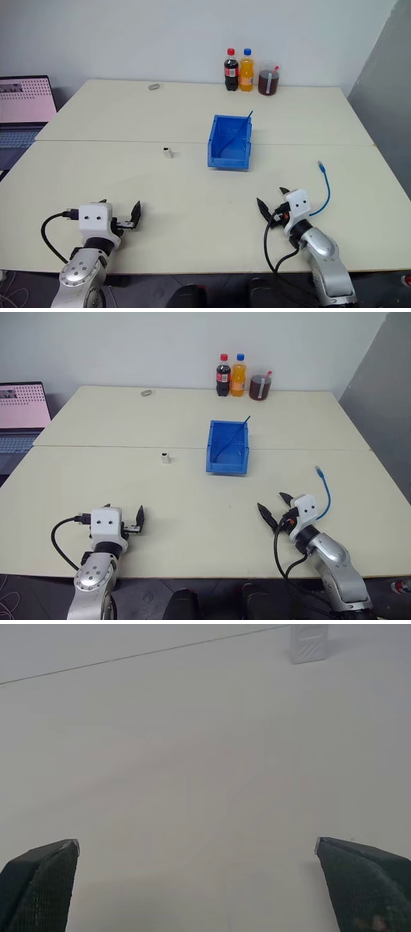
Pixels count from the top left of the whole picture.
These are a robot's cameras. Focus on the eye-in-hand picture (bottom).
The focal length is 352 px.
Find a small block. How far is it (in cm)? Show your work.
Position in the image: (309, 631)
Edge pixels: (291, 633), (328, 635)
Span in pixels = √((328 - 291)² + (635 - 633)²) = 37 px
True span ≈ 2.3 cm
Depth = focal length × true span / span in pixels = 352 × 2.3 / 37 = 21.9 cm
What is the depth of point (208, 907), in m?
0.11
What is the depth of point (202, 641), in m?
0.27
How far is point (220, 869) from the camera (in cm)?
12.0
